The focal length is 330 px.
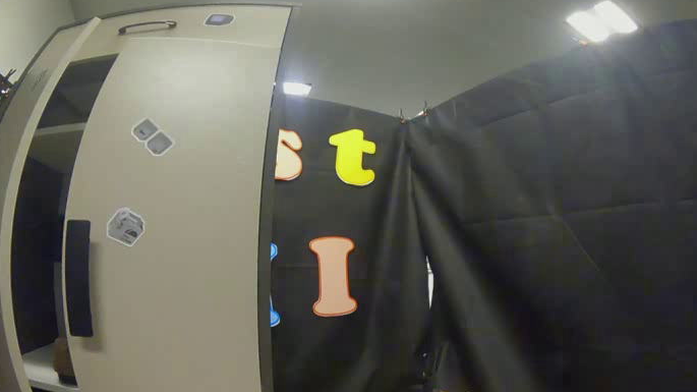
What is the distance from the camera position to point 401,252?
1.214m

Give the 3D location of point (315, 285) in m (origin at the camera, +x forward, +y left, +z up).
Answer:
(1.095, 0.116, -0.354)

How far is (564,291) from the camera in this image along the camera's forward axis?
64.5 cm

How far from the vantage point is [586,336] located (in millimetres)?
547

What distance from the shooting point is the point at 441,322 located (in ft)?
3.355

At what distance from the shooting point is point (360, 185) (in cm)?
128.9

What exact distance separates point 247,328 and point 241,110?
313mm

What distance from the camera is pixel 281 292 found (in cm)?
103.8

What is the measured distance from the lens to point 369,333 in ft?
3.677

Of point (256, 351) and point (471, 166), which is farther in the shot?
point (471, 166)

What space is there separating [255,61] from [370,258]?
95.8 centimetres

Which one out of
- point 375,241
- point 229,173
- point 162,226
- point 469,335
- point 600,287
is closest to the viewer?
point 162,226

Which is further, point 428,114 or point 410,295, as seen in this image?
point 428,114

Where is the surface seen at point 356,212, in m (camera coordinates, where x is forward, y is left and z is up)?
(1.249, -0.031, -0.070)

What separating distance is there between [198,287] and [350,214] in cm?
93.4

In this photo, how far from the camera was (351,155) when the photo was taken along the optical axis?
1310 mm

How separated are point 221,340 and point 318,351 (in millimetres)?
831

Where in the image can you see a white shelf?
[46,368]
